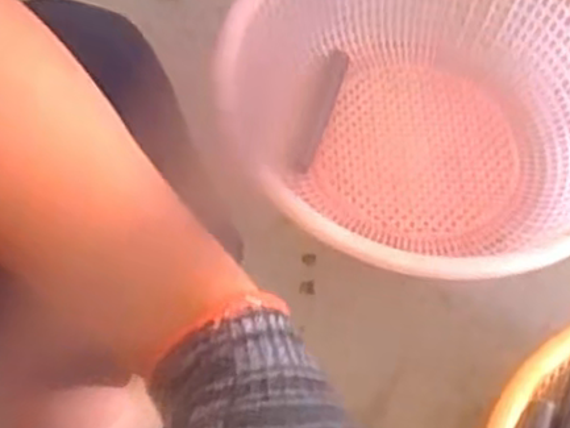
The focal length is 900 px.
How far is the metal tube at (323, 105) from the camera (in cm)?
95.7
